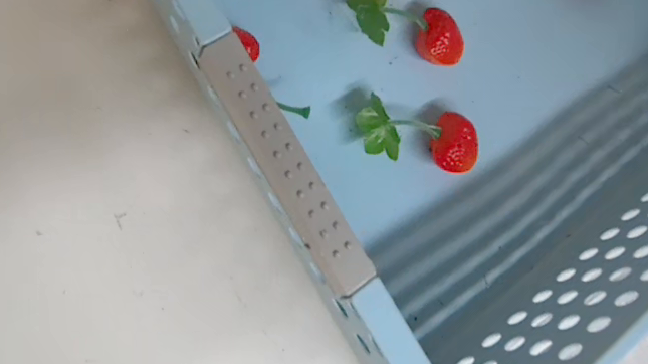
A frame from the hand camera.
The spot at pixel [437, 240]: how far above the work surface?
0.0 cm.
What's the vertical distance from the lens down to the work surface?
27.0 cm.
